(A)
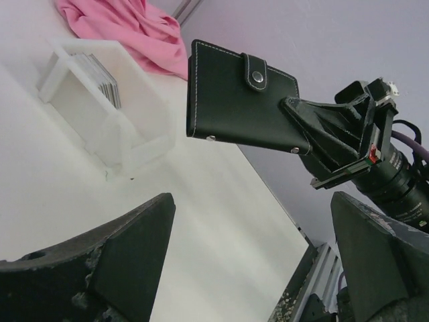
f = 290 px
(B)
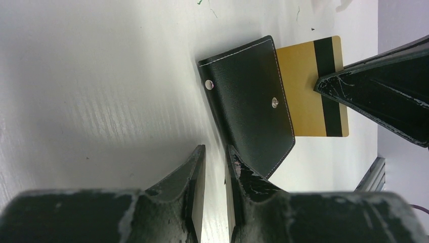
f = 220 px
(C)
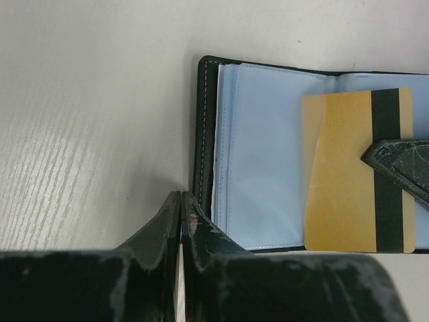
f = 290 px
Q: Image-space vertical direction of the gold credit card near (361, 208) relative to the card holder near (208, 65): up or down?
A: Down
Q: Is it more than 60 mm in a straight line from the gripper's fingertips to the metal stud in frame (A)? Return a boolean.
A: True
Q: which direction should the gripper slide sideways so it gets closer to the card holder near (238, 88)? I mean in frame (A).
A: Left
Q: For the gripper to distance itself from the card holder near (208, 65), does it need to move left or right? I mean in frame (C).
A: Left
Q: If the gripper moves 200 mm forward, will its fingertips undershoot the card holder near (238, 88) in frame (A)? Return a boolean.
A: False
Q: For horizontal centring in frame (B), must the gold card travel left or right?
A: Left
